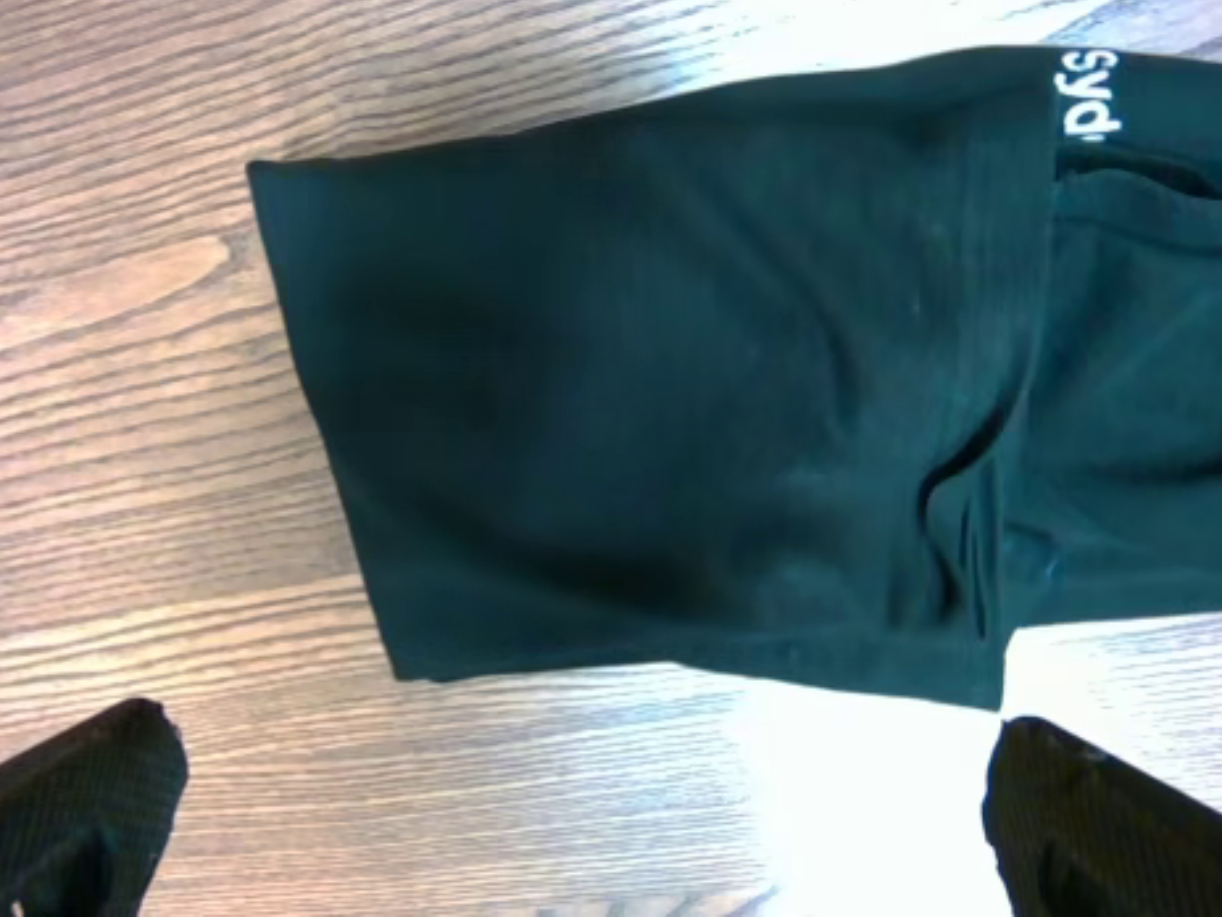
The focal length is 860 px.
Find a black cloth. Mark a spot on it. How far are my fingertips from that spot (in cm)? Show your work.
Where the fingertips would meet: pixel (575, 747), depth ≈ 9.5 cm
Black cloth: pixel (749, 341), depth ≈ 25.4 cm
Forward = object depth - fingertip depth = 25.4 - 9.5 = 15.9 cm
Right of the fingertips ≈ 5.0 cm
Down from the fingertips ≈ -6.4 cm
Straight-line distance = √(forward² + right² + down²) = √(15.9² + 5.0² + (-6.4)²) = 17.9 cm
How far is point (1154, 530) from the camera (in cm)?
26.0
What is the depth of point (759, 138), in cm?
23.5
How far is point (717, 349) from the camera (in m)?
0.26
